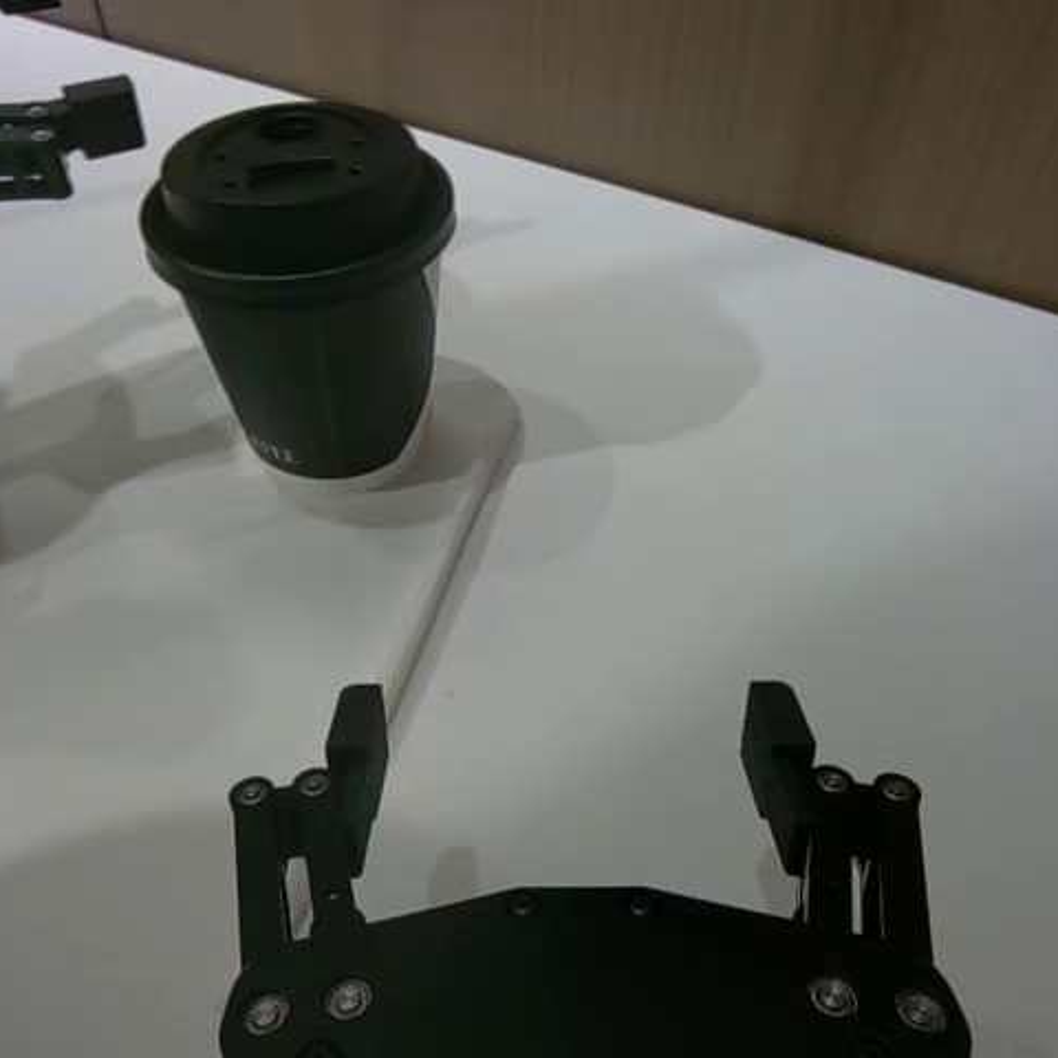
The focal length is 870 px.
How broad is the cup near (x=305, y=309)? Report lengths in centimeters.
about 8.0 cm
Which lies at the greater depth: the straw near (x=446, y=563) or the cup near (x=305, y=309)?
the straw
